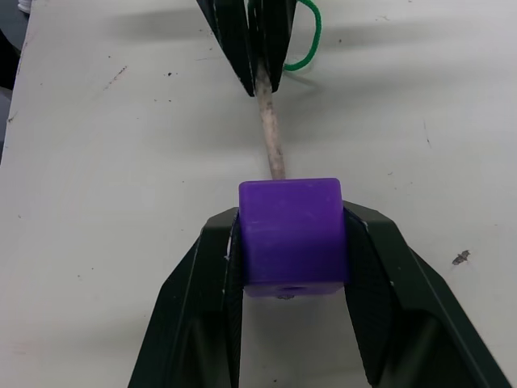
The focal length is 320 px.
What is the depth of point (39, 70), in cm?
14.0
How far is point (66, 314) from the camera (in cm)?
9.9
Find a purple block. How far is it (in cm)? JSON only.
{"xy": [292, 218], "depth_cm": 8.2}
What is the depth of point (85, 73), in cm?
13.9
